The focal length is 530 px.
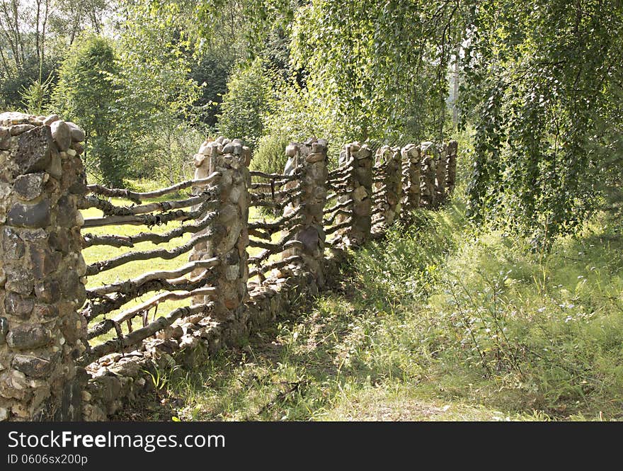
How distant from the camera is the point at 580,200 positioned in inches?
249

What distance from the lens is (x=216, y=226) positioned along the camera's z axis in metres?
4.40

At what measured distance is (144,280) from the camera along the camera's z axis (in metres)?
3.62

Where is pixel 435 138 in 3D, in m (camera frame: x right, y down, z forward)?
(1.33, -1.04, 5.71)

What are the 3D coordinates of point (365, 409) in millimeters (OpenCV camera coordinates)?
(329, 1057, 3238)

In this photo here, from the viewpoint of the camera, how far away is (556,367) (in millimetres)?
3498

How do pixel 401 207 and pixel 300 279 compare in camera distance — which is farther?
pixel 401 207

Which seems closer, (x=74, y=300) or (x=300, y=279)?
(x=74, y=300)

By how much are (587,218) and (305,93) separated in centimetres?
915

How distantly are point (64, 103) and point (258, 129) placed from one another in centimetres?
843

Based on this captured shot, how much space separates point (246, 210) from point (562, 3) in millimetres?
3608

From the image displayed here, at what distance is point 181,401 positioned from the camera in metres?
3.46

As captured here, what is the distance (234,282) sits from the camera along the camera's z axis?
14.9 ft

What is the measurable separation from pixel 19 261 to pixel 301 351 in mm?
2564

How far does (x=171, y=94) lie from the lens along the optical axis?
1867 centimetres

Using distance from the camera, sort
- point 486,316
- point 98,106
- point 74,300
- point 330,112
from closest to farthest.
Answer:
point 74,300, point 486,316, point 330,112, point 98,106

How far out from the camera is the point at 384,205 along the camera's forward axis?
9.09 meters

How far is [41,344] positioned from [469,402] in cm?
244

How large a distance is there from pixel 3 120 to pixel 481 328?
317 cm

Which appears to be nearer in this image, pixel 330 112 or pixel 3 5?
pixel 330 112

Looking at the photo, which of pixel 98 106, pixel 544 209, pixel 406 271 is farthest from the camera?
pixel 98 106

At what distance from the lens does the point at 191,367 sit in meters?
3.86
